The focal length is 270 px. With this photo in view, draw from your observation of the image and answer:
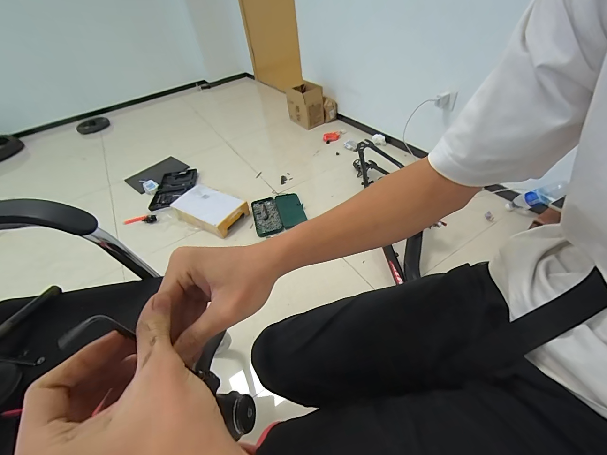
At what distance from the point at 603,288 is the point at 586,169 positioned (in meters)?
0.120

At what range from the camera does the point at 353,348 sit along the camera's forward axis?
369mm

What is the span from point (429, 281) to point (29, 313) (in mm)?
685

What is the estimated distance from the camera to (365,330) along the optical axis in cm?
37.7

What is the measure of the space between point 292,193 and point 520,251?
3.772 ft

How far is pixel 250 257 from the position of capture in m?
0.238

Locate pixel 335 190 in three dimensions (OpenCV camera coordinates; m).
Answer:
(0.169, -0.196, 1.438)

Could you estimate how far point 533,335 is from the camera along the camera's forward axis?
0.907 feet

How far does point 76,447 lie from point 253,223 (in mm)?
1187

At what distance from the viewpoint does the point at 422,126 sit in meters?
1.332

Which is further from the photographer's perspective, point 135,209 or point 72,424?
point 135,209

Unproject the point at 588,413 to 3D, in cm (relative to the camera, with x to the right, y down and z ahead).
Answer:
(25.3, 16.5, 23.9)

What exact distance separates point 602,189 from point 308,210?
3.762ft

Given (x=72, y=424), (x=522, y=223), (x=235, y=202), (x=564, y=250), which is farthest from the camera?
(x=235, y=202)

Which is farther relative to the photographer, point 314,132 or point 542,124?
point 314,132

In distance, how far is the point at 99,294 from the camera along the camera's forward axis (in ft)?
1.719

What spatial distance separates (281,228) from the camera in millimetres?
1242

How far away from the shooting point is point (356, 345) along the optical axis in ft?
1.215

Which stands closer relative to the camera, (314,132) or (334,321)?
(334,321)

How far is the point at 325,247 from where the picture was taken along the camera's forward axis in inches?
10.79

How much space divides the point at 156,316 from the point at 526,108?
1.085ft

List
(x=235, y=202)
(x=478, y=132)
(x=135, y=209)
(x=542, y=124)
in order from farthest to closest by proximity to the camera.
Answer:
(x=135, y=209) > (x=235, y=202) > (x=478, y=132) > (x=542, y=124)

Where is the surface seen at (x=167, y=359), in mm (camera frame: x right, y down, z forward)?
(-81, 79, 161)
